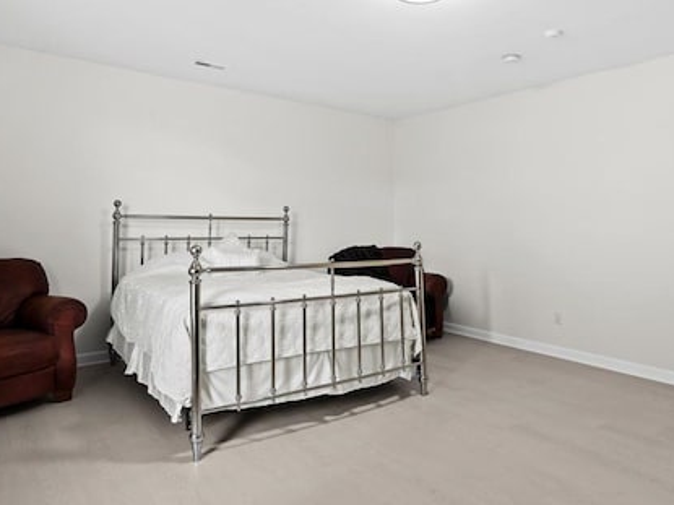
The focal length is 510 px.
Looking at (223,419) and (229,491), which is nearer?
(229,491)

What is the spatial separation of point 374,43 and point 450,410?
9.16 ft

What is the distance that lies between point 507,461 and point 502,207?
3.14m

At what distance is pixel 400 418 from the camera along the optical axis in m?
3.42

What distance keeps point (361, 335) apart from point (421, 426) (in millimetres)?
740

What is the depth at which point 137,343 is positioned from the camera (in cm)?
386

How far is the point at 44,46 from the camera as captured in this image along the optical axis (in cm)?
438

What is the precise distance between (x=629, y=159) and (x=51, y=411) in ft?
15.8

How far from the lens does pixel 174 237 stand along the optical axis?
17.2 ft

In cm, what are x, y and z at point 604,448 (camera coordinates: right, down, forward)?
(154, 112, 282)

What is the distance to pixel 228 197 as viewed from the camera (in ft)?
18.1

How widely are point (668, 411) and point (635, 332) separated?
0.96 metres

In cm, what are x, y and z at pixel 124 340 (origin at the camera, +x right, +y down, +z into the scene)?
(-167, 68, 434)

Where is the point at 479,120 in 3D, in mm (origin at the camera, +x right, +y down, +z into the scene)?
(1625, -1492, 5491)

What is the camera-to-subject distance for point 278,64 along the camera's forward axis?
4.53 m

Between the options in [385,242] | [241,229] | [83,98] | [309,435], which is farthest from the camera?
[385,242]

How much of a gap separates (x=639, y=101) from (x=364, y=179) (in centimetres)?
339

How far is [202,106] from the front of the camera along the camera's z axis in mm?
5318

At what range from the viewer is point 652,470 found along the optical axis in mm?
2556

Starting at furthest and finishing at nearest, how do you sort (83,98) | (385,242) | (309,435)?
(385,242), (83,98), (309,435)

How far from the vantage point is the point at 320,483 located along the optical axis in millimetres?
2629

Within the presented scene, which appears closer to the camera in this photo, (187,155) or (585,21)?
(585,21)
